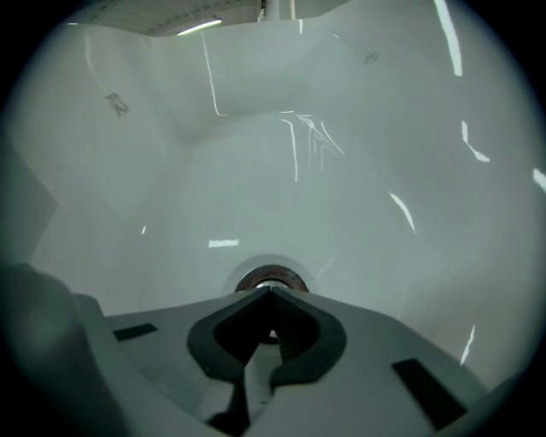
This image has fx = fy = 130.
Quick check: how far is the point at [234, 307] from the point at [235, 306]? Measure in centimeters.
0.1 cm.

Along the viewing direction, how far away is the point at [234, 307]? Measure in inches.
2.9 in.

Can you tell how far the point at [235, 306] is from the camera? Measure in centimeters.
7.5 cm.

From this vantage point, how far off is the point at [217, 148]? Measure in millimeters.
360 mm.

